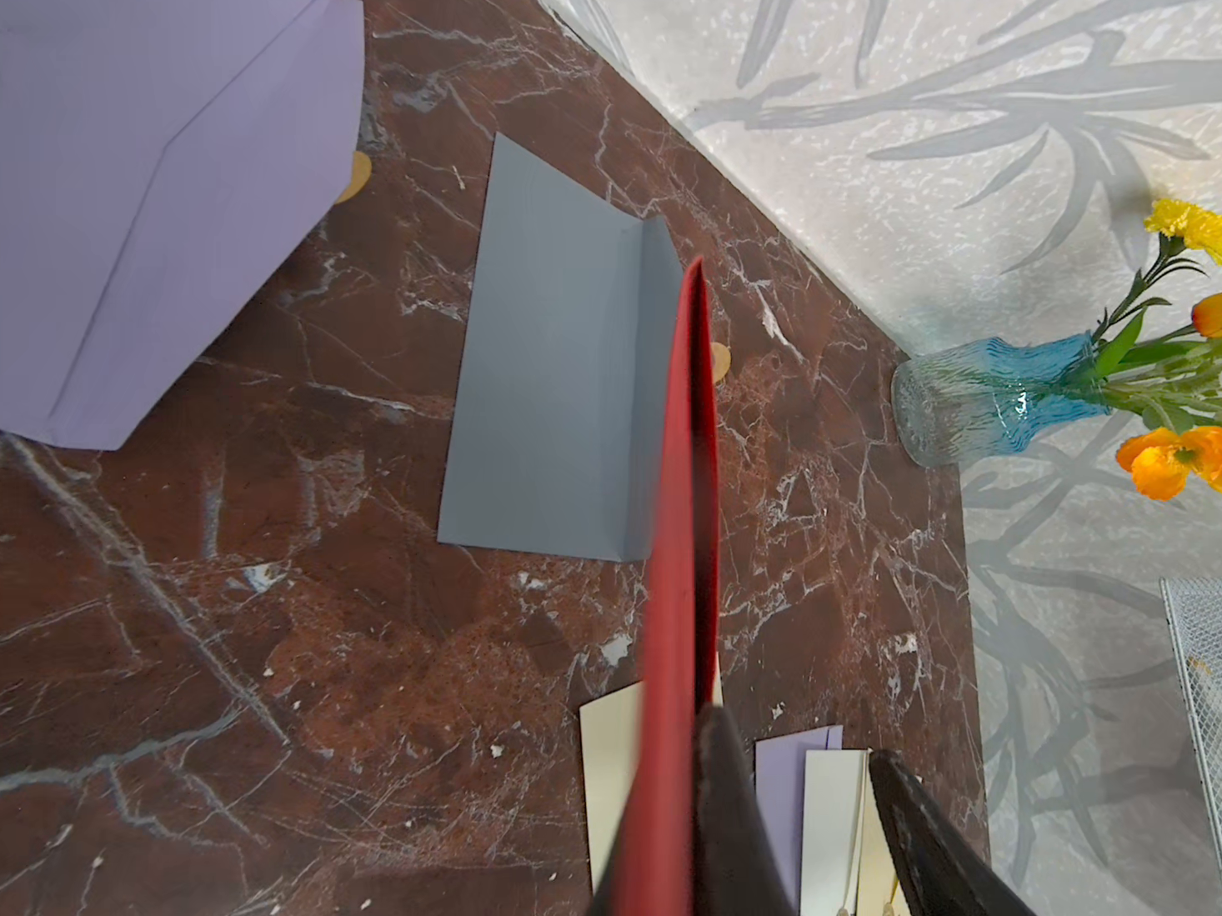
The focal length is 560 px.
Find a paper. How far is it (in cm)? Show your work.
Position in the image: (576, 270)
Edges: (541, 553), (593, 194)
Size in pixels = sqrt((593 - 541)**2 + (553 - 194)**2) = 363 px
True size ~ 21.8 cm
Depth = focal length * true size / size in pixels = 560 * 21.8 / 363 = 33.6 cm
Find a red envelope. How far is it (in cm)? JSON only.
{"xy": [654, 871], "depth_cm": 6.2}
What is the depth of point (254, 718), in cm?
20.2
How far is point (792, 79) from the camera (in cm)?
45.6
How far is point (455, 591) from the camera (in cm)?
26.1
